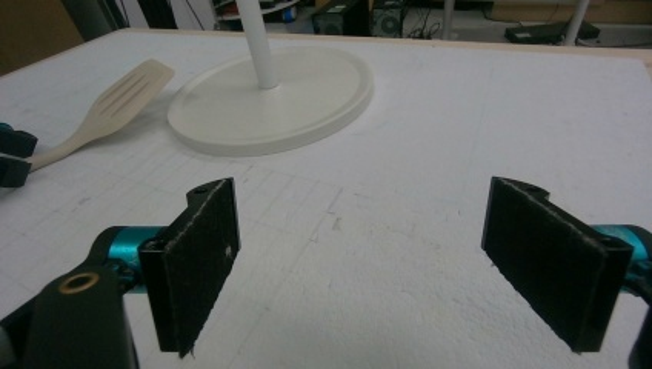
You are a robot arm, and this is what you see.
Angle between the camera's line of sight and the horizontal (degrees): 41
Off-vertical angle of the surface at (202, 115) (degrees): 89
